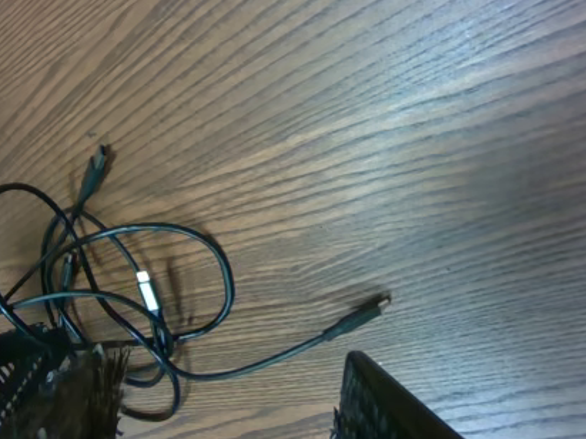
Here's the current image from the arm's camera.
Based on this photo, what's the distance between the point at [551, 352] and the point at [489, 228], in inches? 2.7 inches
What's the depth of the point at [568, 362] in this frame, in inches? 9.7 inches
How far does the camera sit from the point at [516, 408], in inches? 10.3 inches
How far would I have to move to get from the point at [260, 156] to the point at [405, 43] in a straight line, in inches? 3.9 inches
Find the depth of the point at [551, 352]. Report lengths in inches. 9.7 inches
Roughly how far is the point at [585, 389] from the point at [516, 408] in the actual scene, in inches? 1.3 inches
